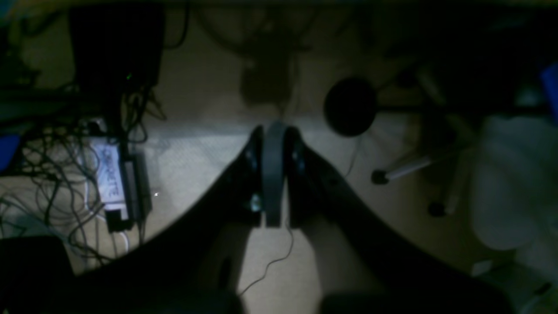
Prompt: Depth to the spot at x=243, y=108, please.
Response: The depth is 40.3 cm.

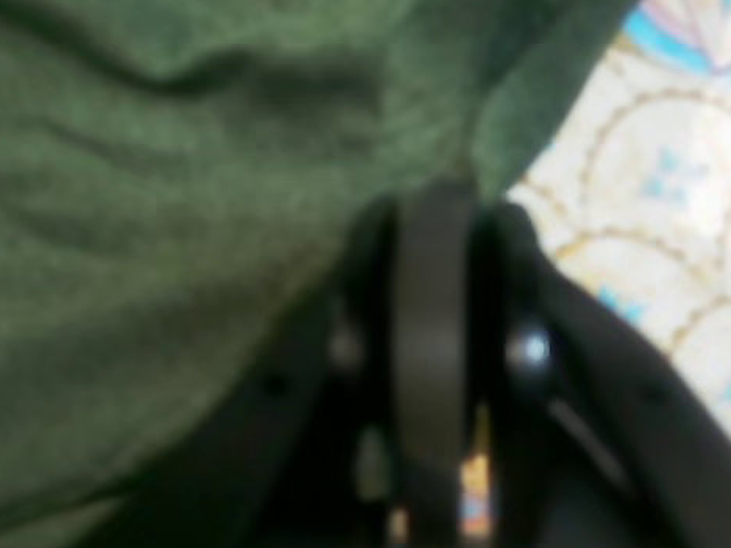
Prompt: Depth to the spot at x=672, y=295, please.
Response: The depth is 15.9 cm.

